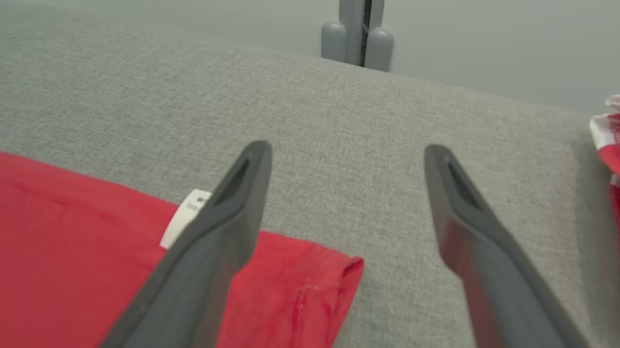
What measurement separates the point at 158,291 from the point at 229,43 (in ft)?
0.95

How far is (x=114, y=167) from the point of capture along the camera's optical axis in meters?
0.22

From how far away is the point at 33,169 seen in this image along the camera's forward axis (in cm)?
21.0

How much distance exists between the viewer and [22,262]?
0.18 meters

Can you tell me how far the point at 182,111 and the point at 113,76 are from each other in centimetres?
7.1

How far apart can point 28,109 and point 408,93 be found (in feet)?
0.81

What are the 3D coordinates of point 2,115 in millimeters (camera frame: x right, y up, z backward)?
(-187, 36, -251)

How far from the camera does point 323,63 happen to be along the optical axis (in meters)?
0.30

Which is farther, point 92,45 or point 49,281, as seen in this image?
point 92,45

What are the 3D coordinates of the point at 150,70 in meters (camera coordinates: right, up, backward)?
(-0.114, 0.075, -0.286)

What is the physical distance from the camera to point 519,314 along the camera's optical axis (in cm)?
6.3

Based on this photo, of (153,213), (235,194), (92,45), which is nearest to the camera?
(235,194)

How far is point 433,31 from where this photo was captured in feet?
1.76

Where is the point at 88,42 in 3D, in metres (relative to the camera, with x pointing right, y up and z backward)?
(-0.176, 0.106, -0.320)

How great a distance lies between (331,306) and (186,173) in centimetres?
10.8

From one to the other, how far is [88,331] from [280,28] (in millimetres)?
541

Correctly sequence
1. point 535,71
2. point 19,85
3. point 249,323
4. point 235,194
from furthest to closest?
point 535,71 > point 19,85 > point 249,323 > point 235,194

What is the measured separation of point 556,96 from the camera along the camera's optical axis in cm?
53.6

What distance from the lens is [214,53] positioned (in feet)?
1.01

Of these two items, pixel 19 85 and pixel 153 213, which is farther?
pixel 19 85

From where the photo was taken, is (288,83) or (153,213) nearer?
(153,213)

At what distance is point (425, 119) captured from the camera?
0.820 feet
